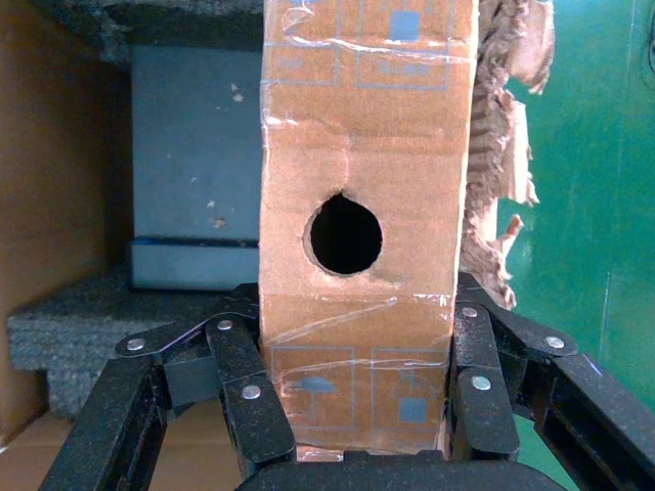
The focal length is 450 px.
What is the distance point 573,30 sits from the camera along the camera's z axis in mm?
361

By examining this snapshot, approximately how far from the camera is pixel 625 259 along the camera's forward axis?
403 millimetres

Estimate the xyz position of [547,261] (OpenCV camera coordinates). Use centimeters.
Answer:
(20.1, 1.5, 40.1)

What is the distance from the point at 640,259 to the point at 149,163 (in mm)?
450

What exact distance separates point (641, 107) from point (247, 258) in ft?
1.199

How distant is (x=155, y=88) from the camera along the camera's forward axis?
14.63 inches

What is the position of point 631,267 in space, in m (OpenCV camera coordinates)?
(0.284, 0.021, 0.405)

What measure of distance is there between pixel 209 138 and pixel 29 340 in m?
0.206

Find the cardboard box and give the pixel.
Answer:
(362,153)

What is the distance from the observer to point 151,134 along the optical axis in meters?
0.379

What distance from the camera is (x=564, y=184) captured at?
38.7 centimetres

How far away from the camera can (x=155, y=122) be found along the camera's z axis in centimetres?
37.7

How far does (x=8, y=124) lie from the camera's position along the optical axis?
0.315 m

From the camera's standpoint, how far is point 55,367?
342mm

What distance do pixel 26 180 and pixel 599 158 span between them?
0.465m
